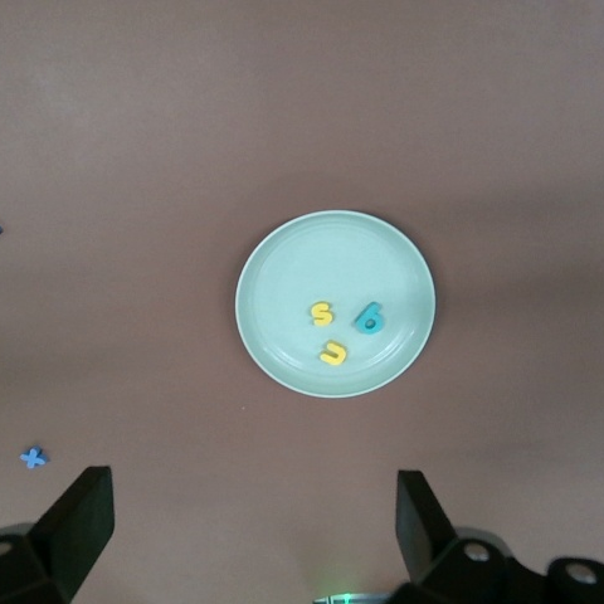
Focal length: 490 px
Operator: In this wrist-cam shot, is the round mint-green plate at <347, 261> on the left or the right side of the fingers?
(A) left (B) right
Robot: B
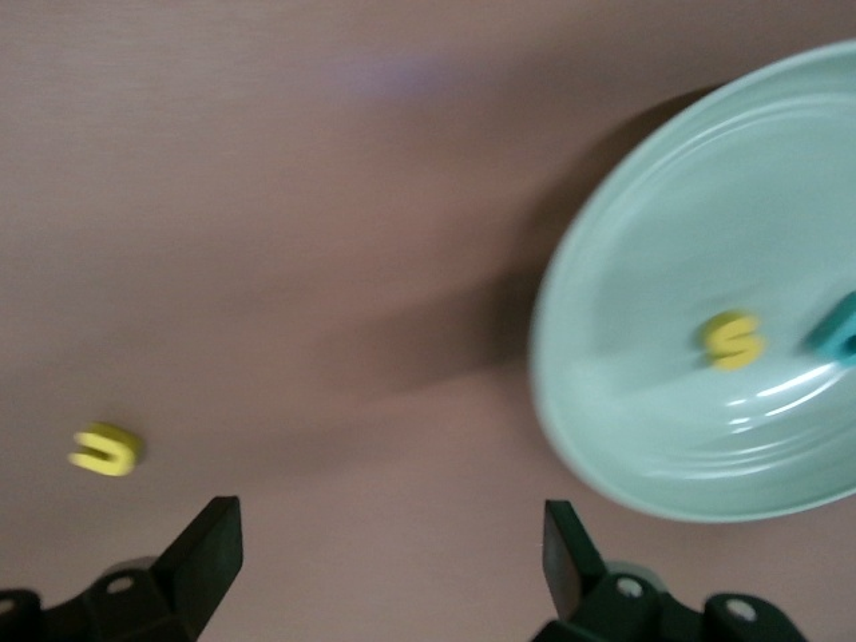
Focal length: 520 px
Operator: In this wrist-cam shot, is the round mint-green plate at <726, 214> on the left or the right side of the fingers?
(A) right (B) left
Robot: A
